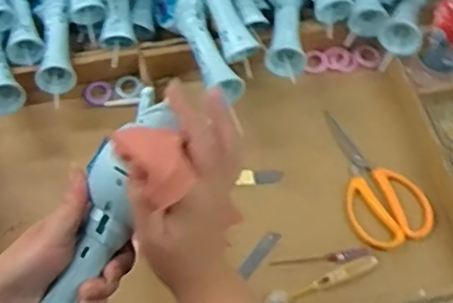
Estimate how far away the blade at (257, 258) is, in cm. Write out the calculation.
Opposite edges: (276, 232), (241, 276)
True size: about 6.7 cm
Apparent size = sqrt((276 - 241)^2 + (276 - 232)^2) = 56 px
Focal length: about 630 px
Depth = focal length * true size / apparent size = 630 * 6.7 / 56 = 75.4 cm
